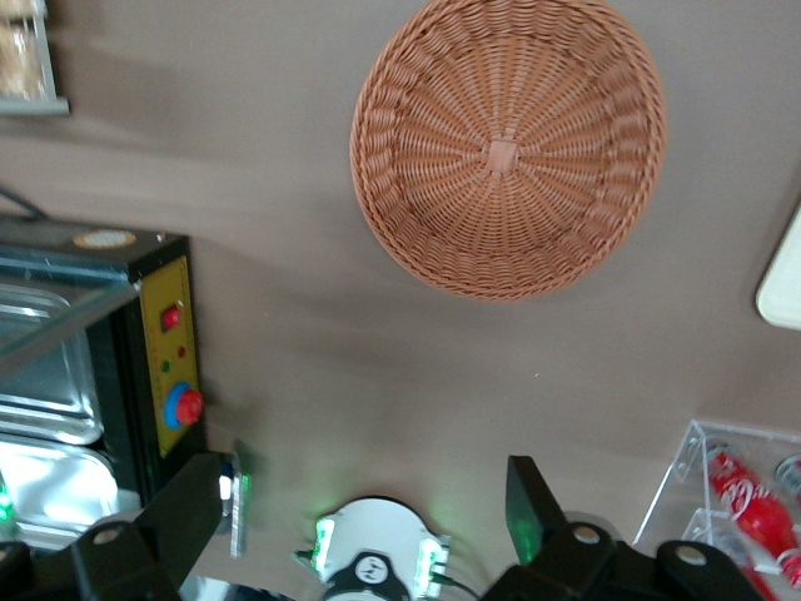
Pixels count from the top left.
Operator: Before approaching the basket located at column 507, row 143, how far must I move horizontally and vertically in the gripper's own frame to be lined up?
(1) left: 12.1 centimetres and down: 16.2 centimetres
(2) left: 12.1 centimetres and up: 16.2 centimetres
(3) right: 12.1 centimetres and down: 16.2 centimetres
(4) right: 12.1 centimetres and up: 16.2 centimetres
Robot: (4) right: 12.1 centimetres and up: 16.2 centimetres
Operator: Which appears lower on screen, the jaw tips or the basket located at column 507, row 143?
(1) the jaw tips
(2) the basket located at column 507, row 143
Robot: (1) the jaw tips
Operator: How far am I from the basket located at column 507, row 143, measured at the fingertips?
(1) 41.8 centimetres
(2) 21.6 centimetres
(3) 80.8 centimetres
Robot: (1) 41.8 centimetres
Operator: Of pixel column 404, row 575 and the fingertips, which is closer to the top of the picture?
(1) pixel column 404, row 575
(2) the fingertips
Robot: (2) the fingertips
